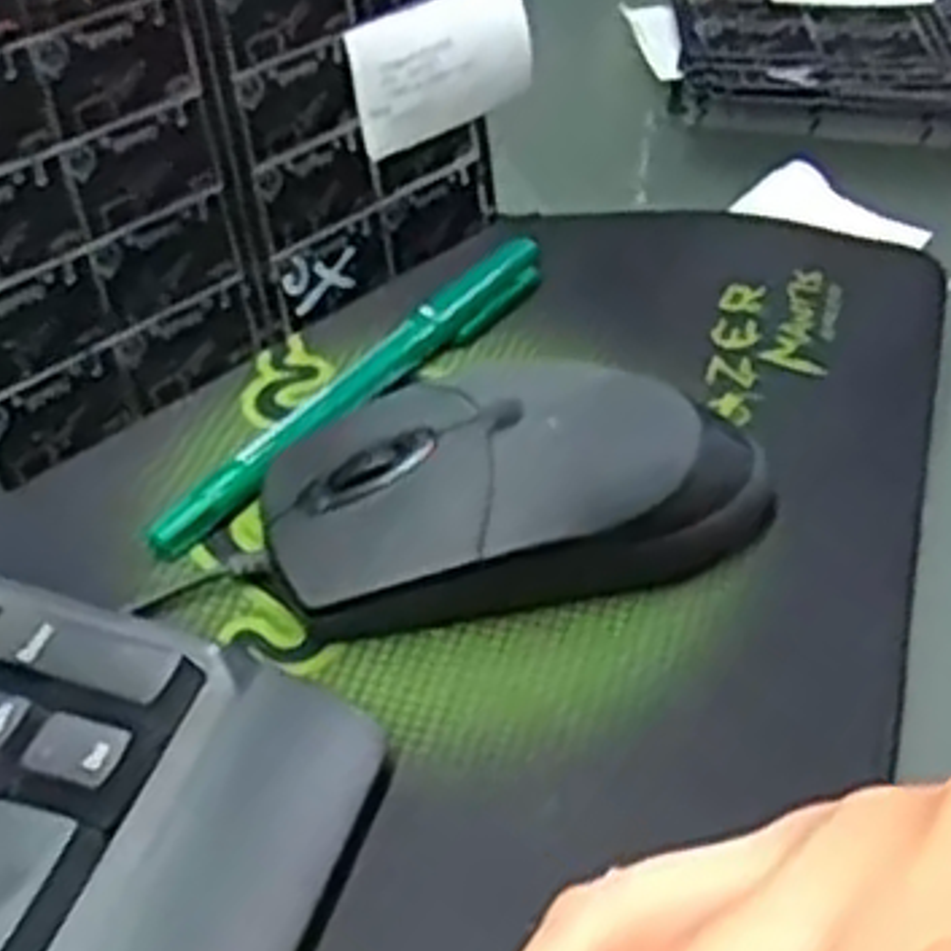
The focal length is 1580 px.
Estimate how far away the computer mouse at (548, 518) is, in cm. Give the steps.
Edge pixels: (263, 538), (761, 449)
True size ~ 10.9 cm
Size in pixels = sqrt((761 - 263)**2 + (538 - 449)**2) = 506 px
Depth = focal length * true size / size in pixels = 1580 * 10.9 / 506 = 34.0 cm
